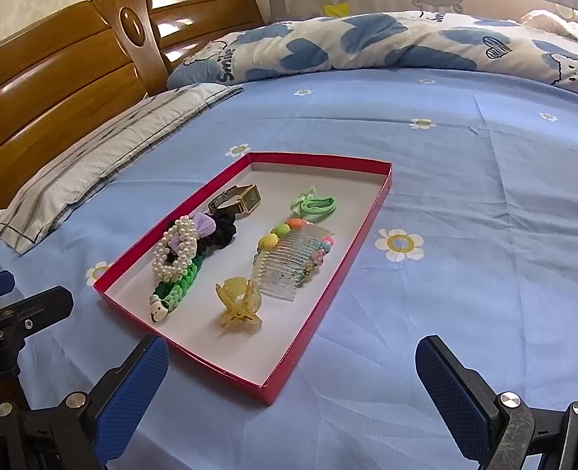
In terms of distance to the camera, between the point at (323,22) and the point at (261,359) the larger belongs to the point at (323,22).
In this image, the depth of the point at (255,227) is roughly 32.6 centimeters.
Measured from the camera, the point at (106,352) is 21.5 centimeters away.
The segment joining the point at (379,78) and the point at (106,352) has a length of 82.3 centimeters.
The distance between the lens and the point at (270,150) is 47.7 centimeters.
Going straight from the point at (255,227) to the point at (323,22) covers 89.1 centimeters.
